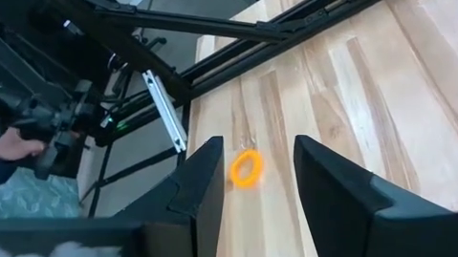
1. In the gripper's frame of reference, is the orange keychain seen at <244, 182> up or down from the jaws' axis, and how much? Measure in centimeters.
20 centimeters down
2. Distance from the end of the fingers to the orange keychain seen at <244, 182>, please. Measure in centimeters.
32 centimeters
